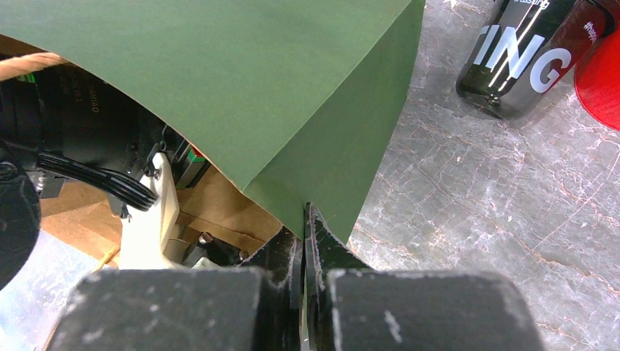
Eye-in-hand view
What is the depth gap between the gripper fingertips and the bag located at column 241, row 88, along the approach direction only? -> ~2.7 cm
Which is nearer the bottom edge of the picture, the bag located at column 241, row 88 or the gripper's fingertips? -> The gripper's fingertips
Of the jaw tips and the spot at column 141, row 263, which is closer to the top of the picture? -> The jaw tips
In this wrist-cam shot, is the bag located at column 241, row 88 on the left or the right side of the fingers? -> Left
